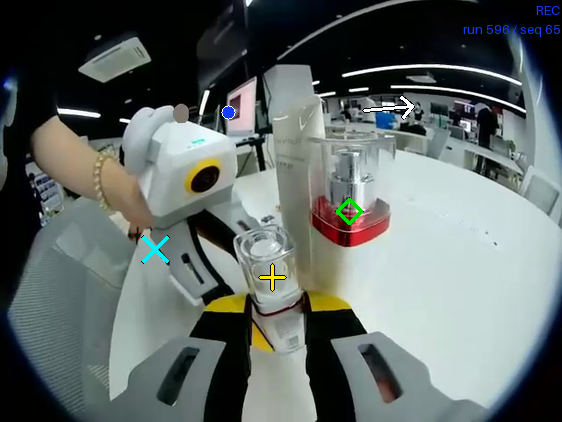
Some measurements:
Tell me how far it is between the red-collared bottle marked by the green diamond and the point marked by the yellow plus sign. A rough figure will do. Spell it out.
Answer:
Forty-nine millimetres.
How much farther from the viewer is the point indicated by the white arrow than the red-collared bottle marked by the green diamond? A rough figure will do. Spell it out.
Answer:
Three thousand four hundred seventy-eight millimetres.
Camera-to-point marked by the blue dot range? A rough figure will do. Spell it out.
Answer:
Eight hundred fifty-eight millimetres.
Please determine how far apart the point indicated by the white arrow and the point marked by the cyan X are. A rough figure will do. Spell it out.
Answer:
Five thousand nine hundred eighty-three millimetres.
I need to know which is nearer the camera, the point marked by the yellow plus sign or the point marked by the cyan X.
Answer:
The point marked by the yellow plus sign.
